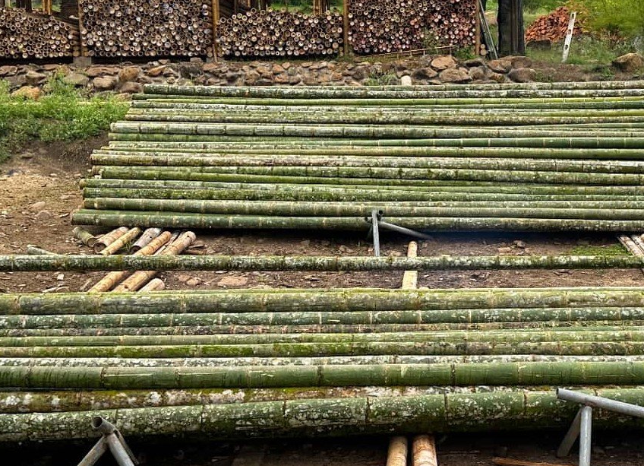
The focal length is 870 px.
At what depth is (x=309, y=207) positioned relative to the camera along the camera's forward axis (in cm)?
824

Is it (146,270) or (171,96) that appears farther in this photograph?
(171,96)

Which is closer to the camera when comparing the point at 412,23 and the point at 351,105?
the point at 351,105

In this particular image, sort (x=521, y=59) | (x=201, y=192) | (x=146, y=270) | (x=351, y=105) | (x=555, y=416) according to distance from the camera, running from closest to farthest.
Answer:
(x=555, y=416) < (x=146, y=270) < (x=201, y=192) < (x=351, y=105) < (x=521, y=59)

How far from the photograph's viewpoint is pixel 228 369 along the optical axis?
428 centimetres

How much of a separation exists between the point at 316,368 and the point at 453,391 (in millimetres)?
658

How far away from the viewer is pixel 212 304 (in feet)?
17.2

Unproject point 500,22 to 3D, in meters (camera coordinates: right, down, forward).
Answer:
(3.91, -4.62, 18.44)

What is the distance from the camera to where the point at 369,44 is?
16.3m

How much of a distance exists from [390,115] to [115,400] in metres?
6.29

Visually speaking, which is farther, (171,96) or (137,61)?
(137,61)

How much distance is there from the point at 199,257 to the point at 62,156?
506 centimetres

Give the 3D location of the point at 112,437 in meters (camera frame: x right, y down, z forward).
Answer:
(-0.88, 0.87, 3.99)

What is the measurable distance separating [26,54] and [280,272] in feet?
38.7

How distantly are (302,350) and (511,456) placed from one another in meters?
1.15

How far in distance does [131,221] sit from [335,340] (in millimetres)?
4486

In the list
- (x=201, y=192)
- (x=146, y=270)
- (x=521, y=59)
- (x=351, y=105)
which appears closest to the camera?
(x=146, y=270)

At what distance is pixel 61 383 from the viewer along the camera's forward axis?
430 cm

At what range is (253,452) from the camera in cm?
439

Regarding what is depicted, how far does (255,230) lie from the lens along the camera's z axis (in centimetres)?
846

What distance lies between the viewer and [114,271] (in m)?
7.05

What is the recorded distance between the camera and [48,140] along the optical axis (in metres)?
11.8

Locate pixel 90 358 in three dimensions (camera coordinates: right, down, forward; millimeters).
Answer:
(-1106, 599, 4512)
